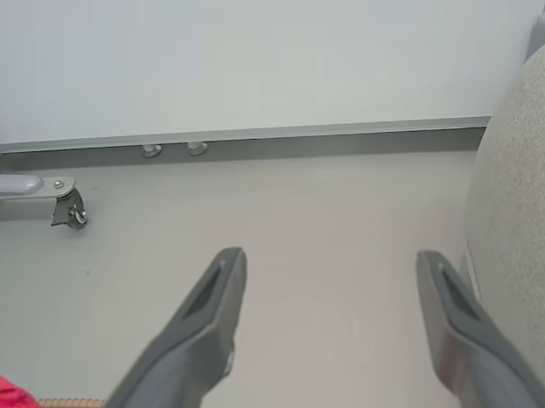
Operator: Pick the farther one: the caster or the point at x=414, y=3.
Robot: The caster
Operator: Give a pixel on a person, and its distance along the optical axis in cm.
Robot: No person visible
